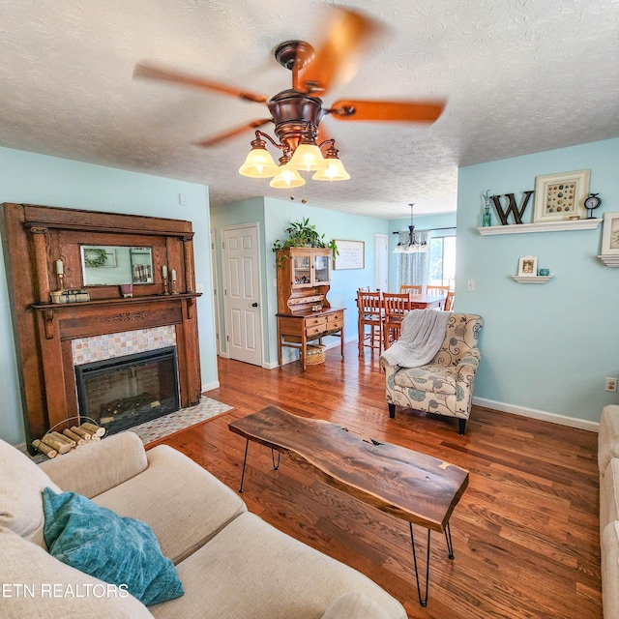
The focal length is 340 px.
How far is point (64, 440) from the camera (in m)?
2.547
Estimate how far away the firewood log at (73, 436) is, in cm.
256.2
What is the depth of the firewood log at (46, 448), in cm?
248.2
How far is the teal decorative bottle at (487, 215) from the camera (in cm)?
324.8
